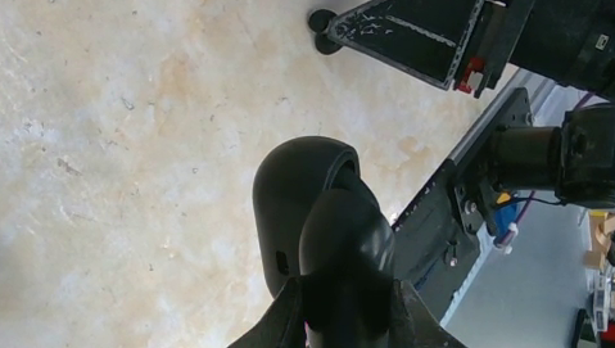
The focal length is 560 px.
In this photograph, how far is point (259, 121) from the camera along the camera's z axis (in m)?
0.317

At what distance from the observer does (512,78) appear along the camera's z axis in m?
0.601

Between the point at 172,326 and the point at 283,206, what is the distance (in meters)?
0.164

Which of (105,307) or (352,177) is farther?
(105,307)

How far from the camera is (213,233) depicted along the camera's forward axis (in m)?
0.294

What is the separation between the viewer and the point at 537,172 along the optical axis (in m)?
0.510

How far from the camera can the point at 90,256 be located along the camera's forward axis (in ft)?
0.798

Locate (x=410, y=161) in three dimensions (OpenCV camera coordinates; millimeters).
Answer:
(83, -10, 443)

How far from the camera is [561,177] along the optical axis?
19.14 inches

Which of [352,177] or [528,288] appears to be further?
[528,288]

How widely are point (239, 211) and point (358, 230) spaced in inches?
7.46

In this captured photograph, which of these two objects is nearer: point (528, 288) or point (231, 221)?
point (231, 221)

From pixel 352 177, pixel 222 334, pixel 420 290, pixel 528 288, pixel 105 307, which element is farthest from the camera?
pixel 528 288

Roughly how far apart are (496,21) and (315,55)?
11.2 cm

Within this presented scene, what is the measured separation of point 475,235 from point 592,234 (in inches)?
18.92

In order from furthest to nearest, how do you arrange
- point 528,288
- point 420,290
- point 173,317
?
point 528,288 → point 420,290 → point 173,317

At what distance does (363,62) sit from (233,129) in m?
0.129

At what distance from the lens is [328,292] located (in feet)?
0.421

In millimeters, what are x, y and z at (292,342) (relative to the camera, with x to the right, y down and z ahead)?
(-3, 32, 104)

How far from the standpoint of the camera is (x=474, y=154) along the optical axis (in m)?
0.511

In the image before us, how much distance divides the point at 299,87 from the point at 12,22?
0.528 feet

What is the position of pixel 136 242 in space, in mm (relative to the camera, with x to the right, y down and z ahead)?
(-78, 32, 260)

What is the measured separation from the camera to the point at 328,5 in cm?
35.8
